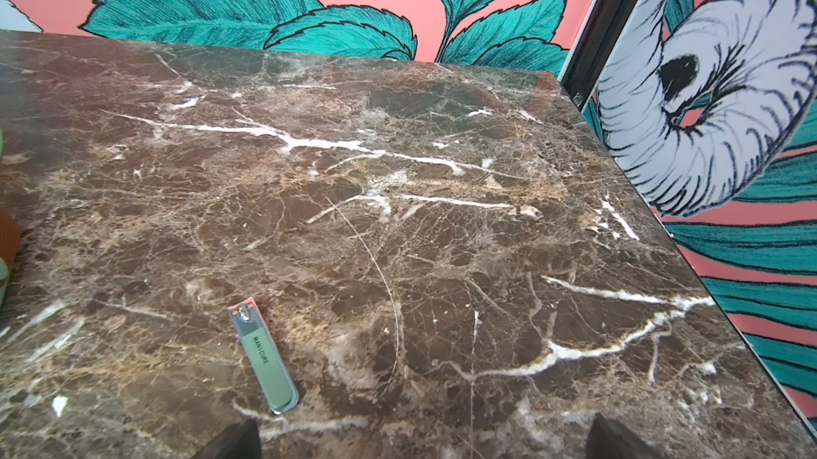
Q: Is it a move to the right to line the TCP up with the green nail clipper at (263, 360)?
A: No
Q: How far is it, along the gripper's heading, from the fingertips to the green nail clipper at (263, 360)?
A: The green nail clipper at (263, 360) is 62 mm ahead.
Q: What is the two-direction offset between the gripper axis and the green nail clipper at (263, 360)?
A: The sideways and vertical offset from the gripper's axis to the green nail clipper at (263, 360) is 77 mm to the left and 33 mm down.
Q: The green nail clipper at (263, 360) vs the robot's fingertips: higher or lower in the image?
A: In the image, the green nail clipper at (263, 360) appears higher than the robot's fingertips.
